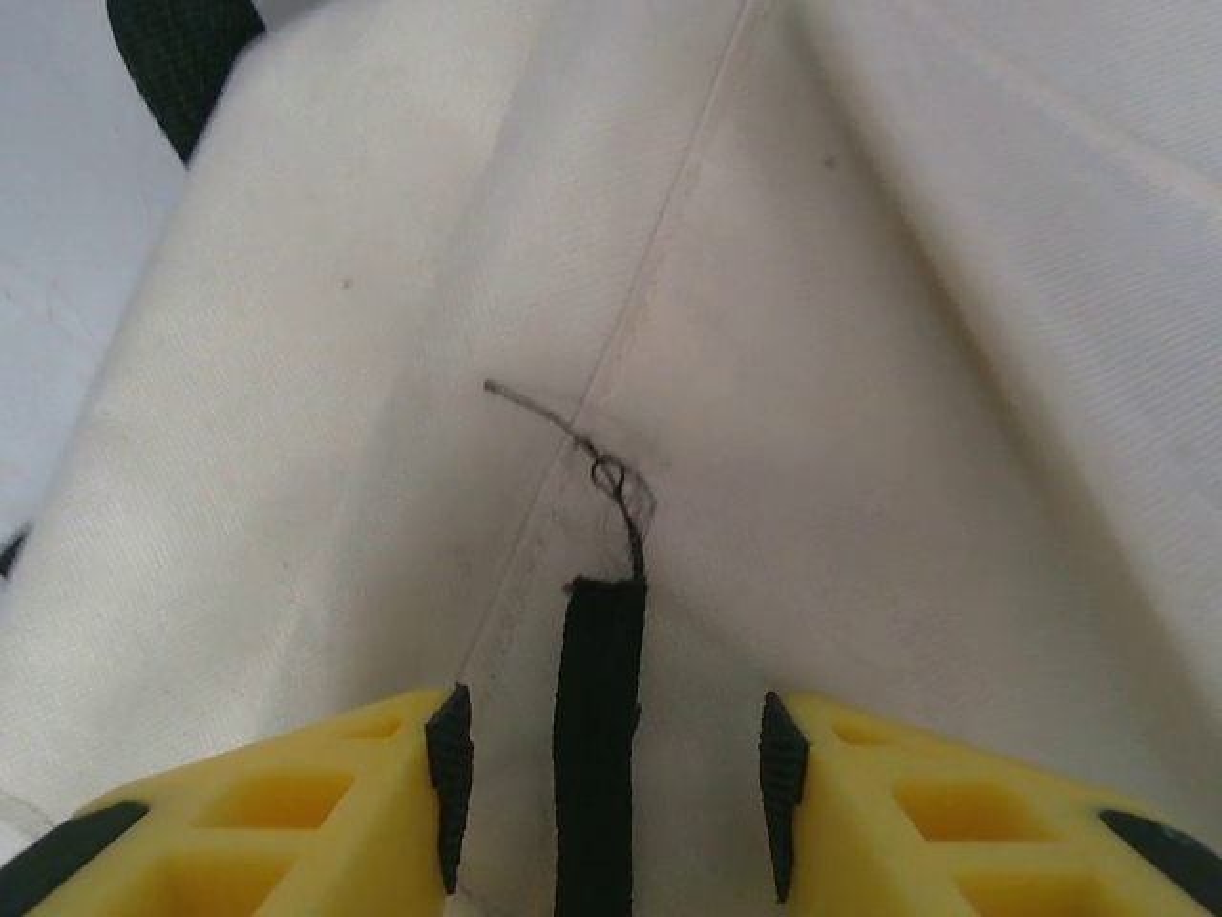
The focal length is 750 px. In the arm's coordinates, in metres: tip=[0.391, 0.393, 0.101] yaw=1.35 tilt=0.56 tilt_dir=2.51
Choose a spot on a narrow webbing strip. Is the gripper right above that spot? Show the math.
Narrow webbing strip: at (600, 688)
Going straight down, the gripper lands at: (593, 697)
Gap right in the image ≈ 0.001 m
Gap up in the image ≈ 0.001 m
Image right, in the arm's axes = (cos(yaw), sin(yaw)) = (cos(1.35), sin(1.35)) = (0.219, 0.976)
Image up, in the arm's axes = (-sin(yaw), cos(yaw)) = (-0.976, 0.219)
Move = gap right * image right + gap up * image up = 0.001 * (0.219, 0.976) + 0.001 * (-0.976, 0.219) = (-0.001, 0.001) m
Target = tip + move = (0.391, 0.393) + (-0.001, 0.001) = (0.390, 0.394) m
Distance to move = sqrt((-0.001)^2 + 0.001^2) = 0.001 m
Lined up (within 0.02 m)? 0.001 < 0.02, so yes
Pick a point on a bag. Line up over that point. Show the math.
Bag: at (917, 383)
Going straight down, the gripper lands at: (593, 697)
Gap right in the image ≈ 0.047 m
Gap up in the image ≈ 0.045 m
Image right, in the arm's axes = (cos(yaw), sin(yaw)) = (cos(1.35), sin(1.35)) = (0.219, 0.976)
Image up, in the arm's axes = (-sin(yaw), cos(yaw)) = (-0.976, 0.219)
Move = gap right * image right + gap up * image up = 0.047 * (0.219, 0.976) + 0.045 * (-0.976, 0.219) = (-0.034, 0.056) m
Target = tip + move = (0.391, 0.393) + (-0.034, 0.056) = (0.357, 0.449) m
Distance to move = sqrt((-0.034)^2 + 0.056^2) = 0.066 m
Already lined up (within 0.02 m)? 0.066 >= 0.02, so no
